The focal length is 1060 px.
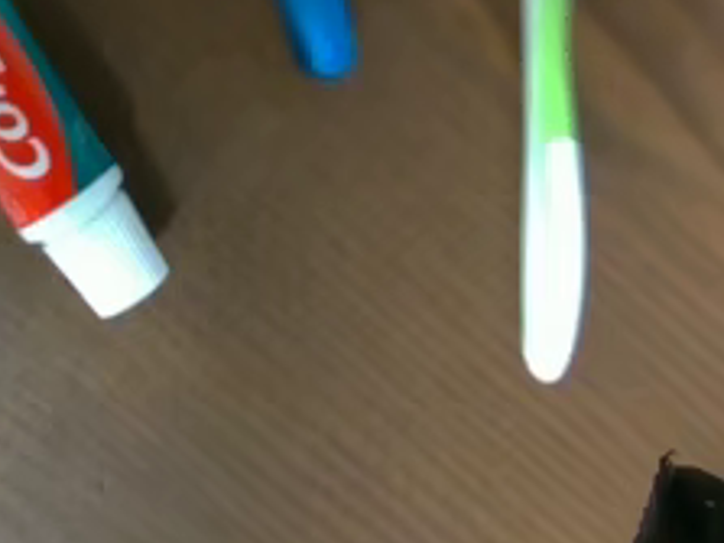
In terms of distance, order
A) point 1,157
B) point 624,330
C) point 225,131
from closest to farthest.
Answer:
1. point 1,157
2. point 225,131
3. point 624,330

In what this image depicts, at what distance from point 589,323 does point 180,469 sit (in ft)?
0.305

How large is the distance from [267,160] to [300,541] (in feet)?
0.263

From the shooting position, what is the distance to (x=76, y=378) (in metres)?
0.205

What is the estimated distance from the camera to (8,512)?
20.5 cm

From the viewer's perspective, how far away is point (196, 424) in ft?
0.708

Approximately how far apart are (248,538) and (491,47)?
11.2 cm

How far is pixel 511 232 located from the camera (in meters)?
0.233

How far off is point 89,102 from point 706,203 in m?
0.136

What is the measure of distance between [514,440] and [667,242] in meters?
0.054

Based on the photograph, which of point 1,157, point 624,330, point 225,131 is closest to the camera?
point 1,157

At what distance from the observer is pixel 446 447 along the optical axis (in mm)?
237

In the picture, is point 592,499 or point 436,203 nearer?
point 436,203

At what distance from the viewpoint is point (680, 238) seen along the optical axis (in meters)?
0.248

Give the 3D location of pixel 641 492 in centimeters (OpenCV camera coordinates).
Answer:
(5.8, 4.7, 25.7)

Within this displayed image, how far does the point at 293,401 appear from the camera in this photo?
22.3cm

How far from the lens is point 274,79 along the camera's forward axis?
20.8 centimetres

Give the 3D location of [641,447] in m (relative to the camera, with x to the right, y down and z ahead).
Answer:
(0.058, 0.037, 0.255)

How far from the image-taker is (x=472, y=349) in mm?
235

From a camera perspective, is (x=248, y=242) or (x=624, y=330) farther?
(x=624, y=330)

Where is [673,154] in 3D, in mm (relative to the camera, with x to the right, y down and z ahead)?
(64, -26, 244)
